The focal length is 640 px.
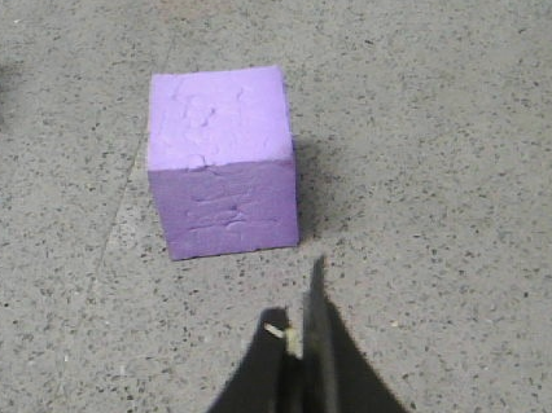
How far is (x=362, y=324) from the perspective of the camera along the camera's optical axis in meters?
0.266

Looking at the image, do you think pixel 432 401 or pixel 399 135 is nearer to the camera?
pixel 432 401

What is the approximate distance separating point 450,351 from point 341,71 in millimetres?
184

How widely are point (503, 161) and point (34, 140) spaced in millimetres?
248

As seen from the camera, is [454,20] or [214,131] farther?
[454,20]

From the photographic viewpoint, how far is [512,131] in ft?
1.095

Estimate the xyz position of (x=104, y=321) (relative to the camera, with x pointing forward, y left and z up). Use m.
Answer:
(0.274, 0.072, -0.048)

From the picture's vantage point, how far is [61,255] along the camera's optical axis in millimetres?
298

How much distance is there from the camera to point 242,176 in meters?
0.255

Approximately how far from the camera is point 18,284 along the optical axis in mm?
289

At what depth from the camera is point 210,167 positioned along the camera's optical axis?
0.250 meters

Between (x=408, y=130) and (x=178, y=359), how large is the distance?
0.170 meters

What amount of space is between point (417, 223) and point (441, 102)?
0.289 ft

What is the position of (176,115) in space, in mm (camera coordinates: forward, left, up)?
(267, 42, 38)

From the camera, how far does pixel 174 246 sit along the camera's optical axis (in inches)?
11.18

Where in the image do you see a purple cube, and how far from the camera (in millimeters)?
(222, 159), 250 millimeters

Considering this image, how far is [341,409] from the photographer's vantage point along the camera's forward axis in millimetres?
80

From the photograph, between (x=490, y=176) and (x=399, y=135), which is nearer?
(x=490, y=176)
